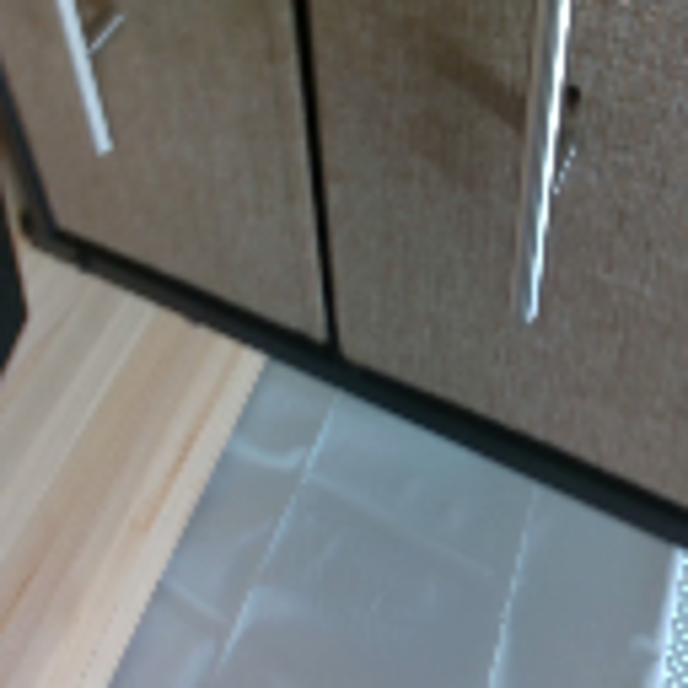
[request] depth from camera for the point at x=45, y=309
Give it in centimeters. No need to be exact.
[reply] 51 cm
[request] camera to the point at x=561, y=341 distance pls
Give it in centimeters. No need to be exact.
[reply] 31 cm
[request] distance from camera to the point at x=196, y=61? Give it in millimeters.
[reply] 329 mm
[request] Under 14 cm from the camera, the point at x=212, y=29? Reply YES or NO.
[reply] NO
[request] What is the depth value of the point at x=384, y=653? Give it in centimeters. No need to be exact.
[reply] 68 cm
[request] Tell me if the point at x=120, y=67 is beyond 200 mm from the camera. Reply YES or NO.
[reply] YES
